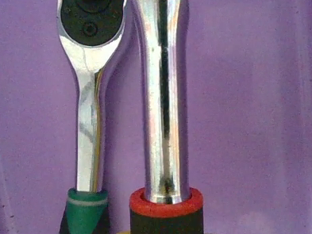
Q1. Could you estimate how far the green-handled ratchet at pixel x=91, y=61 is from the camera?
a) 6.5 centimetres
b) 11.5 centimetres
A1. b)

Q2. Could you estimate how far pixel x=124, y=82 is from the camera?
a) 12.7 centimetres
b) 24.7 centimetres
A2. a)

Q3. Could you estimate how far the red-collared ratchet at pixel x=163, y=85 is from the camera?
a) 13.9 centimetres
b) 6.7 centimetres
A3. b)

